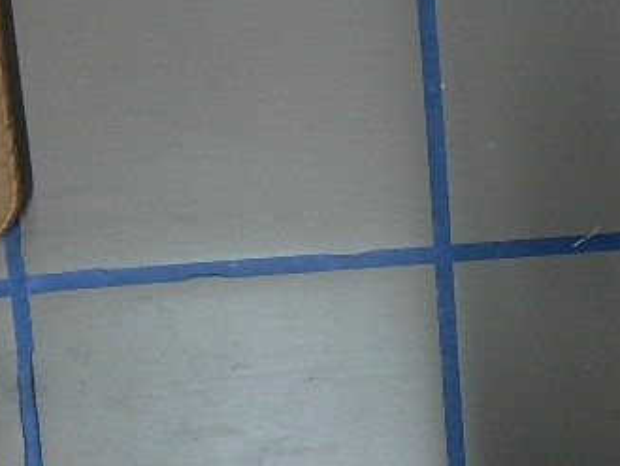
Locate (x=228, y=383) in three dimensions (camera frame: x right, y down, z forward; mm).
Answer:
(-46, 86, 499)

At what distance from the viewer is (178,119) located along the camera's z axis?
1.640 feet

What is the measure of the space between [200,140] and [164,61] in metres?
0.048

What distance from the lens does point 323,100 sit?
0.489 meters

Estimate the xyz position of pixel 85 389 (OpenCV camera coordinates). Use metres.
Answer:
(-0.127, 0.090, 0.510)

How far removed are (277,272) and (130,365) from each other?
9.9 cm

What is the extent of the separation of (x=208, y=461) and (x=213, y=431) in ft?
0.058

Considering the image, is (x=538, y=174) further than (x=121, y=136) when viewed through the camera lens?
No

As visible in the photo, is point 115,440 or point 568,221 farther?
point 115,440

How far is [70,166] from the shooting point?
1.668 ft

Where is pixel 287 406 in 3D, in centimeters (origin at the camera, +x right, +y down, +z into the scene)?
(-1.3, 9.8, 49.5)

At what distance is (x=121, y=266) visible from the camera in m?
0.506

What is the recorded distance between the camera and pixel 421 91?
482 millimetres

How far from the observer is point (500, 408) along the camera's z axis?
47.9cm

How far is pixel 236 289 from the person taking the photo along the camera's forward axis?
0.497 meters

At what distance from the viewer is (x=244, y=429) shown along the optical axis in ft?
1.635

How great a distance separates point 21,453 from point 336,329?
19.5 centimetres

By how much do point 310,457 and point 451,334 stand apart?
0.350 feet

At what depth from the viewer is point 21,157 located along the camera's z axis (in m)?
0.512

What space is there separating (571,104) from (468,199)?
7.7cm
